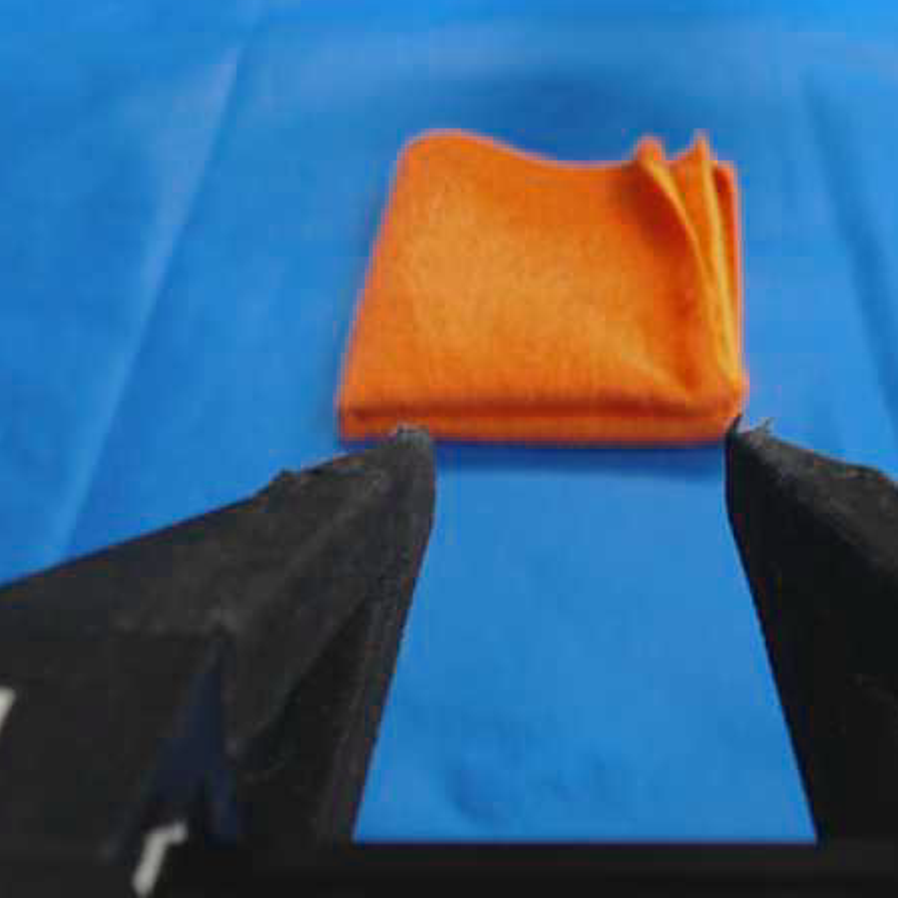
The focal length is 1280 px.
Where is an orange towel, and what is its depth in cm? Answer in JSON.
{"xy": [548, 319], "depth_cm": 45.8}
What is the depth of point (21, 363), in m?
0.48
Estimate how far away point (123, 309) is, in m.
0.50
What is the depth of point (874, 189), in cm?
53.7
